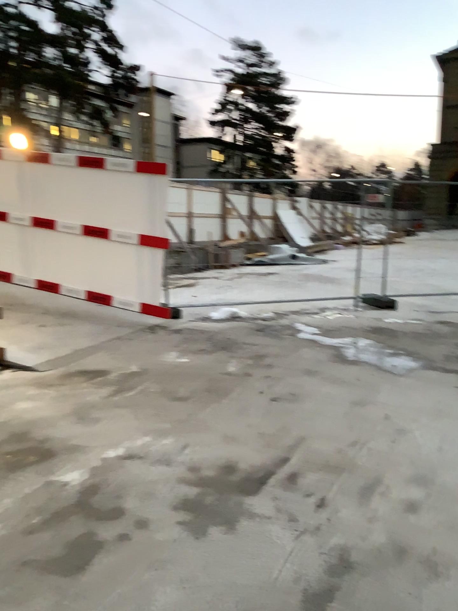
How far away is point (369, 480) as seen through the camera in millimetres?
2836

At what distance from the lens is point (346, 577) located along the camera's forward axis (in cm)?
209

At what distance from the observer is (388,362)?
486cm

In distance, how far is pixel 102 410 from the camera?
378 cm

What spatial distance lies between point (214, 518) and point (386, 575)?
82cm

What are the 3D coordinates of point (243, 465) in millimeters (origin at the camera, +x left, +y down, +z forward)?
(-91, 987, 3002)

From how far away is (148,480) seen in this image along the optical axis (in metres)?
2.82

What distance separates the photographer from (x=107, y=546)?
7.40ft

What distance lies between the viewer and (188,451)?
10.4 ft

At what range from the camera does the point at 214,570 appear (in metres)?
2.11

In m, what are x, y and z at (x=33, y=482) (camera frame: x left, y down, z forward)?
(1.07, 1.00, 2.77)

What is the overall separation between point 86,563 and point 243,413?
180 cm

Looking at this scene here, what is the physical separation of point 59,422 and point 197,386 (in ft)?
3.90

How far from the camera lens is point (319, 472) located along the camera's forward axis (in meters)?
2.92

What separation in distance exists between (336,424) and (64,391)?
7.22 ft

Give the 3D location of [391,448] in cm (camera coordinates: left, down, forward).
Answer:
(-103, 95, 320)
